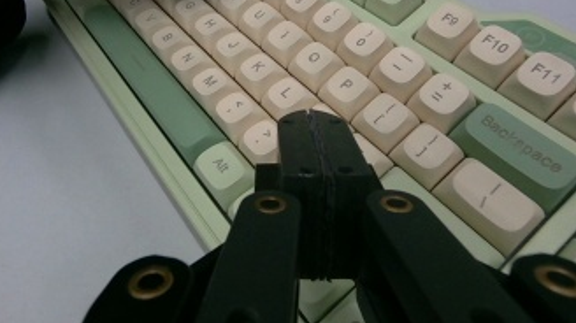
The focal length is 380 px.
One of the keys is approximately 2 cm in width.
